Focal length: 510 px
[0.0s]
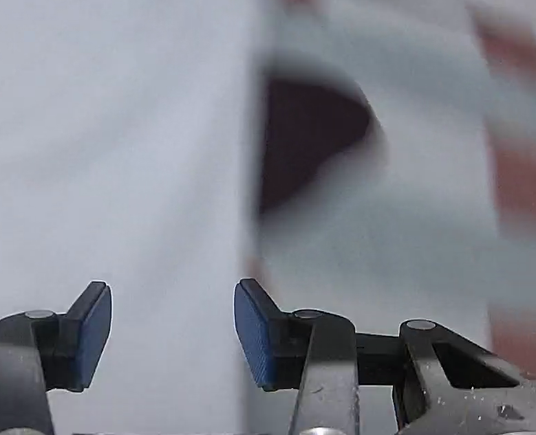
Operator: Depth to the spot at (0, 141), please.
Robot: 270 mm
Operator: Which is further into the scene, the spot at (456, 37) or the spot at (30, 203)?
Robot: the spot at (456, 37)
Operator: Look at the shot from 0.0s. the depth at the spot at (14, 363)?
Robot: 73 mm
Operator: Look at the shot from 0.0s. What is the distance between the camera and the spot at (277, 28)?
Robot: 338 mm
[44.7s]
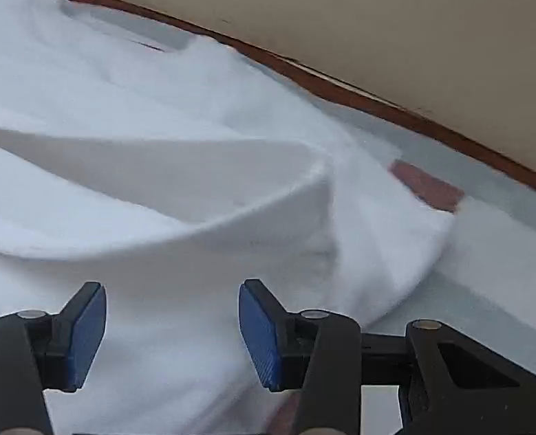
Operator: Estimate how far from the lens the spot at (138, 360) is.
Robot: 159 mm
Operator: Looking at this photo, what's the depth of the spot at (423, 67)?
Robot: 299 mm
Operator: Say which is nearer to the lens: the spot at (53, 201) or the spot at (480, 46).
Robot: the spot at (53, 201)
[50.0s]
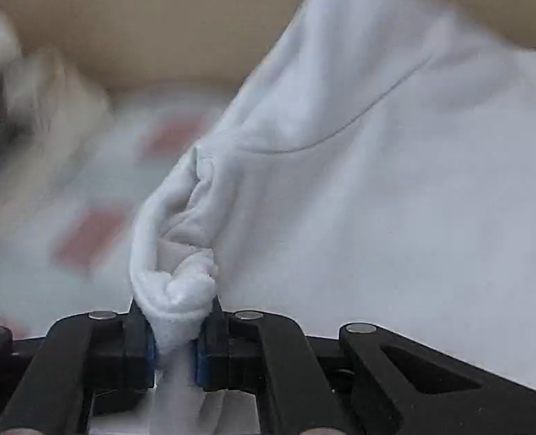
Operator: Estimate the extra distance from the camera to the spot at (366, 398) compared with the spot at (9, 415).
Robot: 21 mm
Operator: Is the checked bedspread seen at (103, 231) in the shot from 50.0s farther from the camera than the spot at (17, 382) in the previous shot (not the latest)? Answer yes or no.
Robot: yes
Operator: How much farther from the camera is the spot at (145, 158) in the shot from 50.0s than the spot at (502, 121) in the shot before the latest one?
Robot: 192 mm
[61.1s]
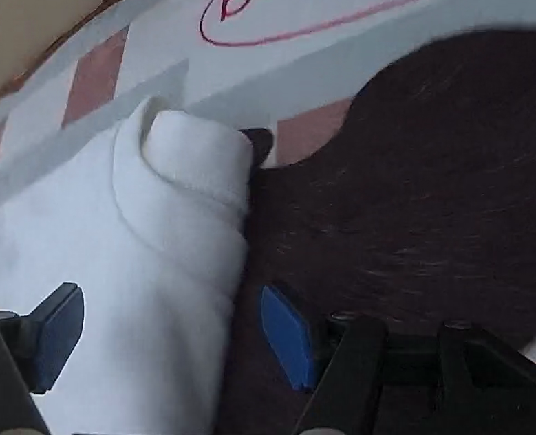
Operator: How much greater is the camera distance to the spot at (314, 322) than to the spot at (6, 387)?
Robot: 39 mm
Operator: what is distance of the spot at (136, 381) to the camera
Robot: 176 mm
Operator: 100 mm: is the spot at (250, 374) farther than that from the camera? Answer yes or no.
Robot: yes
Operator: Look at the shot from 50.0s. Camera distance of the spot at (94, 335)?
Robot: 92 mm
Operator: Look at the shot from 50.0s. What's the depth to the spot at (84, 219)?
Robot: 446 mm
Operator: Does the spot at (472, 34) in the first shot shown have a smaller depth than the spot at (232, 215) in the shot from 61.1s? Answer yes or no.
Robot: no
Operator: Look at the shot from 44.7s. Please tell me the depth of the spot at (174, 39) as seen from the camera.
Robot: 371 mm
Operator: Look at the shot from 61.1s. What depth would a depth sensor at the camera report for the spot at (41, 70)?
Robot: 416 mm
